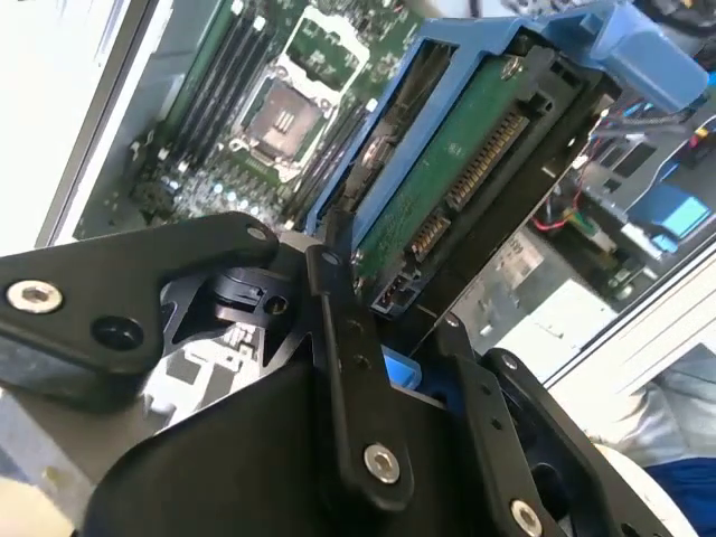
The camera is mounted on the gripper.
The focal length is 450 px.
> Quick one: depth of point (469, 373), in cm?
10.0 centimeters or so.
